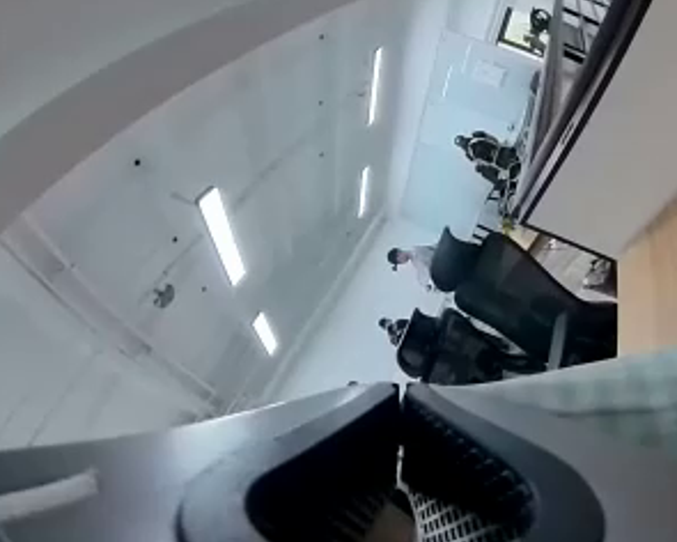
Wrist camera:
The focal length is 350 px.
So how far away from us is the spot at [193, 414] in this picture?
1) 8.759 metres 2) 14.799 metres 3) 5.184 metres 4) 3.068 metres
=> 3)
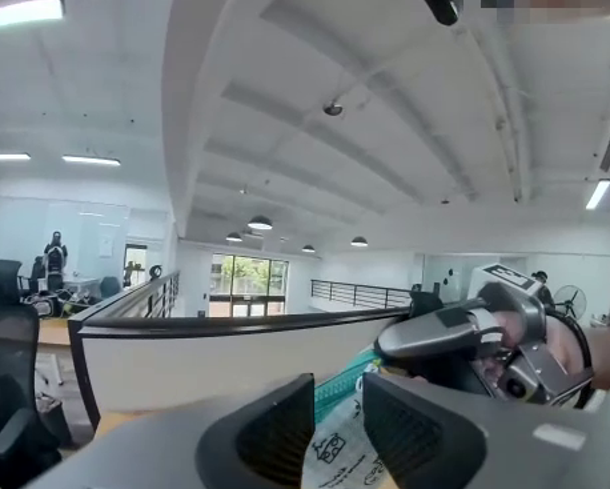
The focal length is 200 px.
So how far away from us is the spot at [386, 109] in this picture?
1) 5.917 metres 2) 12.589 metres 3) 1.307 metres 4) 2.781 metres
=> 4)
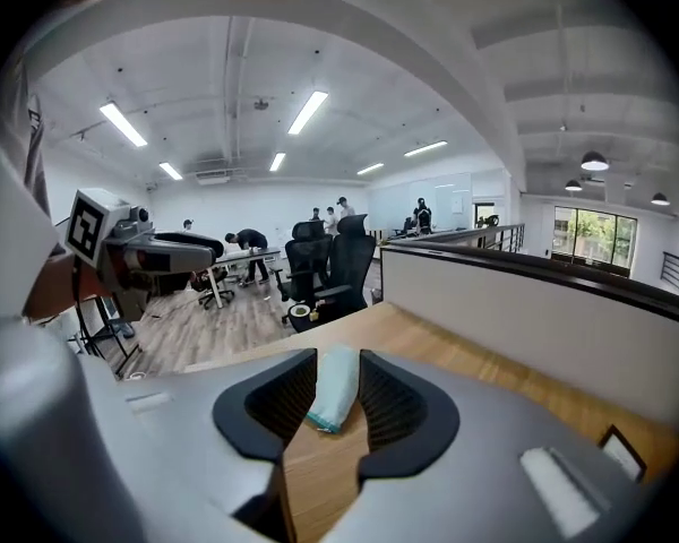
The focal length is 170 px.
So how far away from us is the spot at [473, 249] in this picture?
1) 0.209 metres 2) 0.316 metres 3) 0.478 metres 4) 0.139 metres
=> 3)
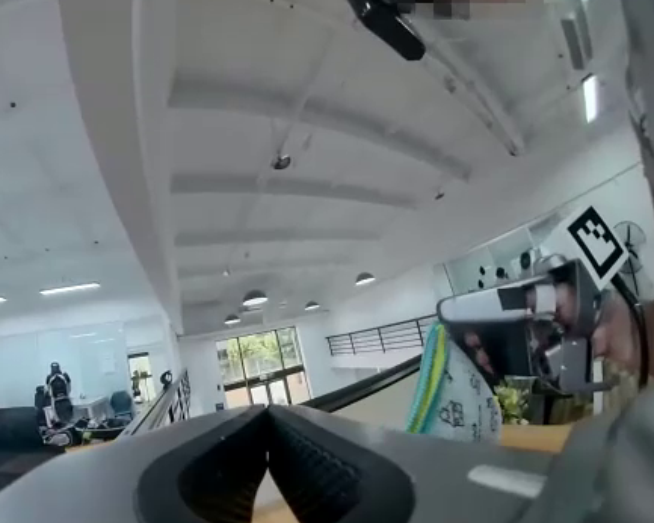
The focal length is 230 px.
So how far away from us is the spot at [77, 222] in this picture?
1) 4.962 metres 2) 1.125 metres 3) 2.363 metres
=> 3)
